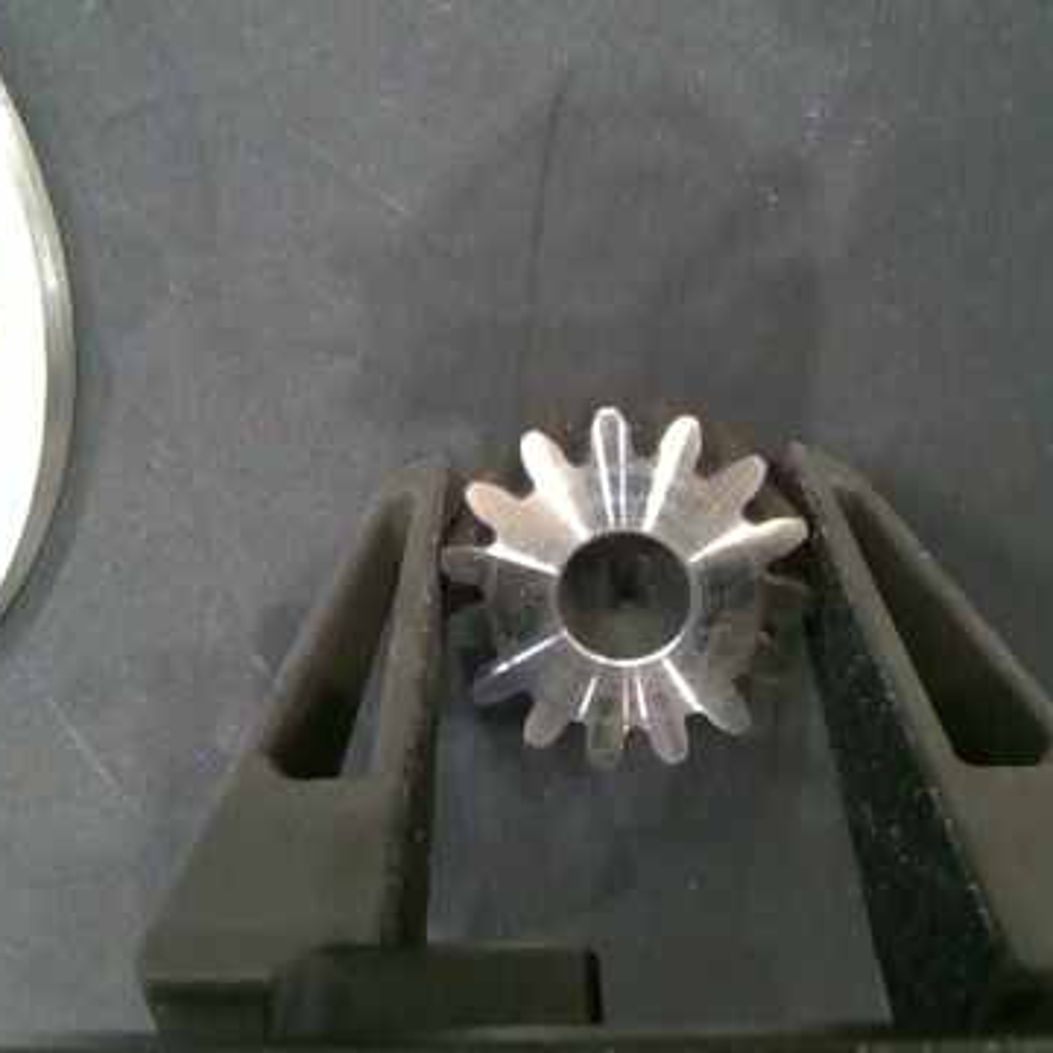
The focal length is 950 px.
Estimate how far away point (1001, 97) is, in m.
0.111
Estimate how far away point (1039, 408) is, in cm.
11.9
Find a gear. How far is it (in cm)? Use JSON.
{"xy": [621, 580], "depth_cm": 11.1}
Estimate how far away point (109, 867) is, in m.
0.147
